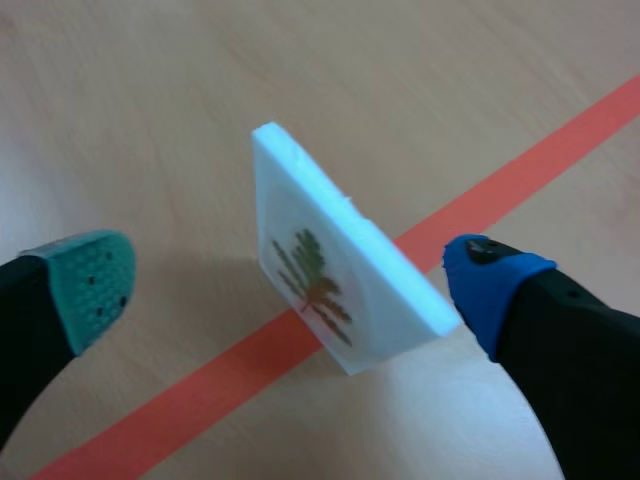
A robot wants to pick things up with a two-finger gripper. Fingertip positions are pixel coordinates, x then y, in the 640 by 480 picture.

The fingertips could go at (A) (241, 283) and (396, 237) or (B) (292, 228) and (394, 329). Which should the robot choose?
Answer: A

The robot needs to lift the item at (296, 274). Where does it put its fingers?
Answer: [[262, 306], [383, 222]]

